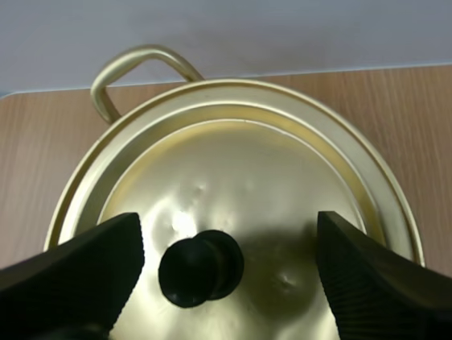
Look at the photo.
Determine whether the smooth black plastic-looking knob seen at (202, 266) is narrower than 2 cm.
No.

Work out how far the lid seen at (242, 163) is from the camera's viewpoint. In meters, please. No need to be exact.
0.14 m.

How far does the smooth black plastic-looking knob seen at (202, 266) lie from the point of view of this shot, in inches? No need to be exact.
4 in.

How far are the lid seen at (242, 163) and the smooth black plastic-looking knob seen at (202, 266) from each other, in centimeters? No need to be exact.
5 cm.

